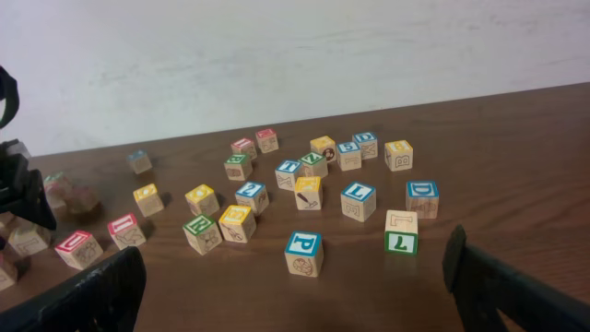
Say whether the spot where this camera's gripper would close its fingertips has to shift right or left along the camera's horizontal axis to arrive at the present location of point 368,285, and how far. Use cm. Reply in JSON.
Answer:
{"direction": "right", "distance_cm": 7.0}

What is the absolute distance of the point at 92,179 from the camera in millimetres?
543

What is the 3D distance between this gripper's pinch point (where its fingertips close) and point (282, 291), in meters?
0.206

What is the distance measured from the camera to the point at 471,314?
0.274 ft

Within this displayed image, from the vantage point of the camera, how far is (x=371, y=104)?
60.3 centimetres

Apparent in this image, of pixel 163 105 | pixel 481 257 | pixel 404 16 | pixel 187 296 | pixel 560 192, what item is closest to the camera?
pixel 481 257

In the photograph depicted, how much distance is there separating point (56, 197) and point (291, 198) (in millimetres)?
379

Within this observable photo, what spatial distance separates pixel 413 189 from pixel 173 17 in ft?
1.620

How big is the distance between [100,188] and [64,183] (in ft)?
0.166

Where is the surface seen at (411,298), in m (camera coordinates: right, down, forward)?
(0.103, 0.115, 0.257)

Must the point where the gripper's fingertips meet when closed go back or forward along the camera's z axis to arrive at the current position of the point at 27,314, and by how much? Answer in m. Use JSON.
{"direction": "back", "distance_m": 0.036}

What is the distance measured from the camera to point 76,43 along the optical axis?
1.829ft

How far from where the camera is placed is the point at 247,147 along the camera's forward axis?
49.4cm

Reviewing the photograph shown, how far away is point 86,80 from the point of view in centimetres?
59.3

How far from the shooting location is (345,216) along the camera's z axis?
0.357 m

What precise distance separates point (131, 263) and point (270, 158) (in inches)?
16.72

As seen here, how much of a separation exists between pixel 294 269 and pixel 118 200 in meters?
0.328

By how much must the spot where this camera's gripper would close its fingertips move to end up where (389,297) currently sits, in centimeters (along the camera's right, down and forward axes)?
(8.6, 8.1, 16.6)

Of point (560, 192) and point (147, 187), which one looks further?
point (147, 187)

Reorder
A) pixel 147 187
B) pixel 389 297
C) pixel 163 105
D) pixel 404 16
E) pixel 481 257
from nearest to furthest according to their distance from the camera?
pixel 481 257, pixel 389 297, pixel 147 187, pixel 404 16, pixel 163 105

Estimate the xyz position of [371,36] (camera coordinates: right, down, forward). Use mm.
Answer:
(144, -232, 538)

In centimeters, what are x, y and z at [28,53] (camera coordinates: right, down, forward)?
(-50.7, -21.3, 57.0)

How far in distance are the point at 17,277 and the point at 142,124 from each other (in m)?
0.361

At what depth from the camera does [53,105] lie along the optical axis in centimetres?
62.3

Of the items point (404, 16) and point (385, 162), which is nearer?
point (385, 162)

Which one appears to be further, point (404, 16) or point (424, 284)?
point (404, 16)

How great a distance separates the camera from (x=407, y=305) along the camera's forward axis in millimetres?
252
